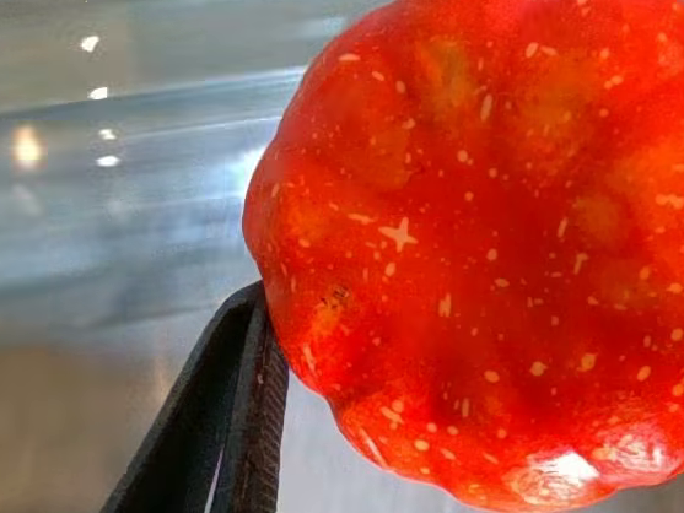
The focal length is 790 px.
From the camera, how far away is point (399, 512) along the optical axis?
44.36 inches

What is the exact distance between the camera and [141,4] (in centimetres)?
44.9

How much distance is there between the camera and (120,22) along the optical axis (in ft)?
1.47

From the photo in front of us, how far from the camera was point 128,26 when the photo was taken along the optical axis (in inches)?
17.59
